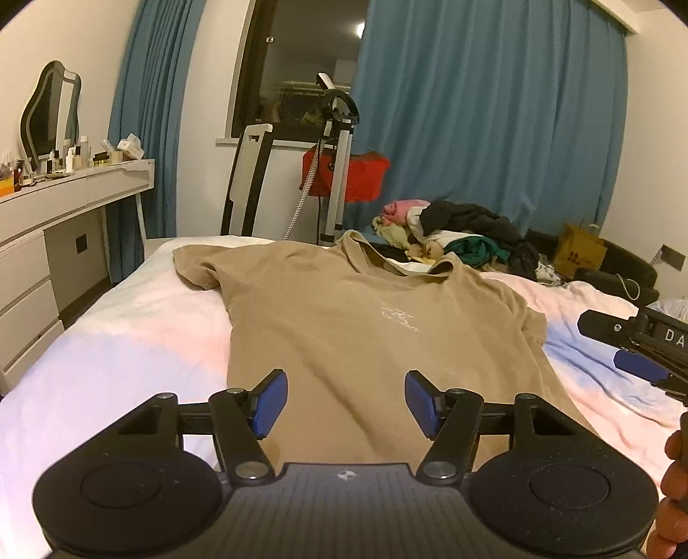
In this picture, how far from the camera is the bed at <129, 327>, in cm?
33.9 cm
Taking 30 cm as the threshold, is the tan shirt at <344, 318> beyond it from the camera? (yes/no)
Yes
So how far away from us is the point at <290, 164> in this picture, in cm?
161.1 cm
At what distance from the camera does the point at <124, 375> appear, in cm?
27.6 cm
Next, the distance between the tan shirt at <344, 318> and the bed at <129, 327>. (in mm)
293 mm
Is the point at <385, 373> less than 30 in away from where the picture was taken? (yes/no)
Yes
